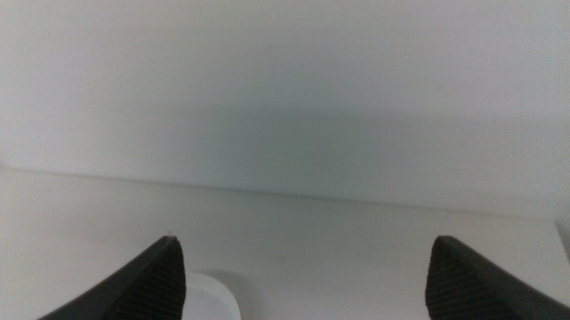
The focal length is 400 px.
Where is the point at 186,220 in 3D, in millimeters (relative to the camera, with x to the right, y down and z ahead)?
(-155, 98, 677)

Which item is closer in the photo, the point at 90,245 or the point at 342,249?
the point at 342,249

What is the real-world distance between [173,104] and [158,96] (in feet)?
0.082

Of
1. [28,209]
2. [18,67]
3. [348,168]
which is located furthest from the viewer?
[28,209]

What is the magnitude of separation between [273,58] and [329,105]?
0.339 ft

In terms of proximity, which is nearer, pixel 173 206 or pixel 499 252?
pixel 499 252

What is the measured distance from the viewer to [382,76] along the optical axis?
20.99 inches

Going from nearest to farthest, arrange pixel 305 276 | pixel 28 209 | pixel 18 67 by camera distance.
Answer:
pixel 305 276 → pixel 18 67 → pixel 28 209

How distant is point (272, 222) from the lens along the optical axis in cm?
65.6

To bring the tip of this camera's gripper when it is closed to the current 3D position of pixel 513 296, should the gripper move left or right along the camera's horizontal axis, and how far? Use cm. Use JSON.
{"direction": "right", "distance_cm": 4.1}

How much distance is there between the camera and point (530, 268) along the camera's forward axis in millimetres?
540

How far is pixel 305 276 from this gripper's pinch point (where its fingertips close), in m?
0.465

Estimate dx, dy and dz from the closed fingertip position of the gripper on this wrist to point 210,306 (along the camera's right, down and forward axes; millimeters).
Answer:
(-99, 160, 419)

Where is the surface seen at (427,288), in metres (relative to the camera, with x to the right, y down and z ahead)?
(0.044, 0.038, 0.121)

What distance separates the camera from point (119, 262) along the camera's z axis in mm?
612

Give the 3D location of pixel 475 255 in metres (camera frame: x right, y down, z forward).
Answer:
(0.050, 0.024, 0.104)

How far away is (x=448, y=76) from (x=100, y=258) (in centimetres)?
56.4

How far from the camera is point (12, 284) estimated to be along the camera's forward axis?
1.942 feet

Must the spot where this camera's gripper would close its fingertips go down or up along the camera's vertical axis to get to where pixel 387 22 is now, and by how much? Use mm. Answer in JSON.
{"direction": "up", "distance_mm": 203}

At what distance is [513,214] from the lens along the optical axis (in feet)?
1.997

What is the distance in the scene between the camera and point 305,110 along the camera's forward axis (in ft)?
1.930

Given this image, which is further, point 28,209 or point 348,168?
point 28,209

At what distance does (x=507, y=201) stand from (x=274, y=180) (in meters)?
0.355

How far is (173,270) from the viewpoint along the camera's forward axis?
0.108m

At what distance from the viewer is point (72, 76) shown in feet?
2.161

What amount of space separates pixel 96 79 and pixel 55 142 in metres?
0.194

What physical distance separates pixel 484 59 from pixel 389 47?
0.113 metres
